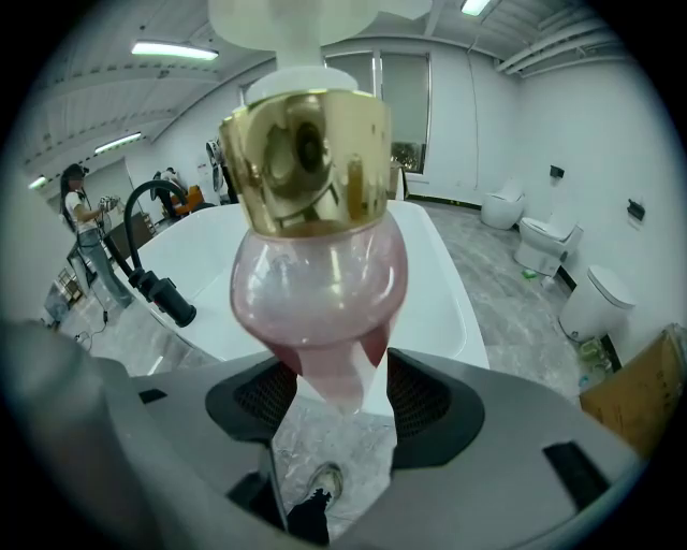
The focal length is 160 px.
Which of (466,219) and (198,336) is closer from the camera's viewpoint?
(198,336)

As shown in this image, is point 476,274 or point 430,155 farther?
point 430,155

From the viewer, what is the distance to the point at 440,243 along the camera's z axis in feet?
1.21

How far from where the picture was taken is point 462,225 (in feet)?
5.71

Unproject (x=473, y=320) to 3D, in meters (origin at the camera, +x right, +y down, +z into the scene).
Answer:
(0.196, 0.074, 0.201)

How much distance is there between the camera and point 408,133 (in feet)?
6.37

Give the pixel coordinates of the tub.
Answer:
(440, 306)

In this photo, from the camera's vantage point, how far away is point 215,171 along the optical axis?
183.7cm

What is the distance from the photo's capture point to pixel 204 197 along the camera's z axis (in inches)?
116.13

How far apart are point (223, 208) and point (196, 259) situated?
37.3 centimetres

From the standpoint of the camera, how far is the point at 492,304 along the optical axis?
829 mm

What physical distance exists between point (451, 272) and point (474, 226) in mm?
2155

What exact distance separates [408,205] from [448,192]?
2401mm

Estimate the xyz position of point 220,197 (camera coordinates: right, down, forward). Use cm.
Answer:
(-284.7, -171.9, 300.2)

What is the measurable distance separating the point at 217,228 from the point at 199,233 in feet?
0.47

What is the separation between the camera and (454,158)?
6.210 ft

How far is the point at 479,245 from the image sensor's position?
1.37 m

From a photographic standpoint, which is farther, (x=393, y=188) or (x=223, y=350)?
(x=393, y=188)
